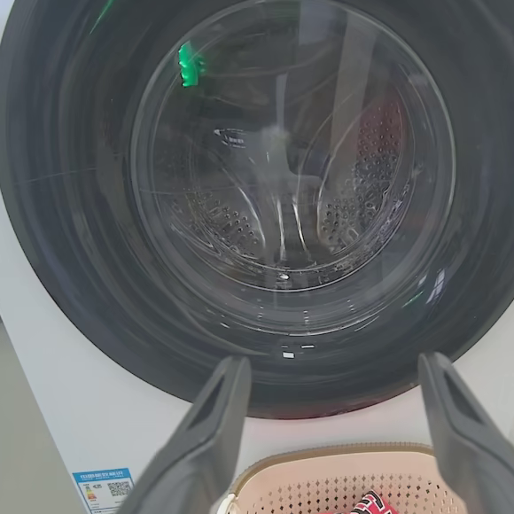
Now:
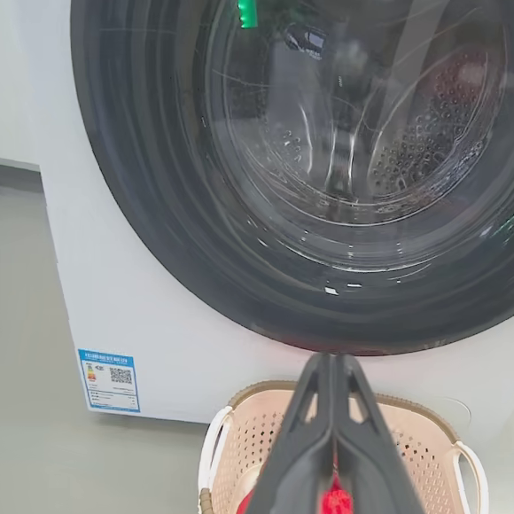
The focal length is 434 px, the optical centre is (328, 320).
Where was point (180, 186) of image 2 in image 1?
[134, 296]
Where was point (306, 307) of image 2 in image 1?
[282, 379]
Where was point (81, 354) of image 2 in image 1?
[77, 476]
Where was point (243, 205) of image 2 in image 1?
[199, 297]
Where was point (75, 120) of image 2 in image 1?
[24, 260]
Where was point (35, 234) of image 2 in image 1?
[14, 363]
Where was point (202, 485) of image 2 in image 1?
out of view
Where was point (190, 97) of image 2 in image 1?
[127, 214]
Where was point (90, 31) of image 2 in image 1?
[19, 181]
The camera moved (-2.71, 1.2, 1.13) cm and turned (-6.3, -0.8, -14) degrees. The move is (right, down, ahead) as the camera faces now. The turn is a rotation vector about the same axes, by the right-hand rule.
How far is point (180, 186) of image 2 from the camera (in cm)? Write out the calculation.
In image 1: (134, 296)
Lens distortion: small
Without the rotation = (134, 296) rotated by (6.3, 0.8, 14) degrees = (155, 202)
Shift in x = 155 - 180 = -25 px
Pixels from centre = 155 - 328 = -173 px
Depth = (focal length * move right - pixels from centre * move ahead) / shift = (434 * (-2.71) - (-173) * 1.13) / (-25) = (-1176.14 - (-195.49)) / (-25) = -980.65 / (-25) = 39.2 cm
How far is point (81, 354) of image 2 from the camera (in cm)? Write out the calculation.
In image 1: (77, 476)
Lens distortion: too large to triangulate
Depth: about 54.3 cm
